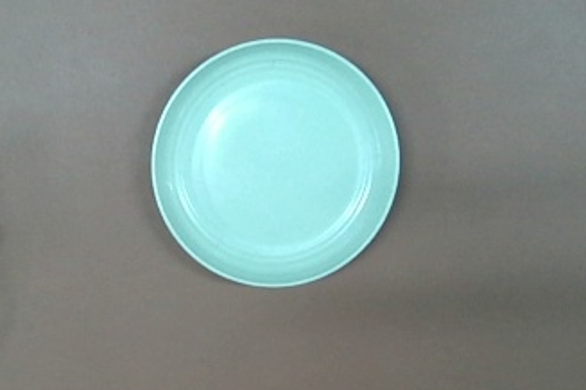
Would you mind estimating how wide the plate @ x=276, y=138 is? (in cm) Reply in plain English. It measures about 19.7 centimeters.
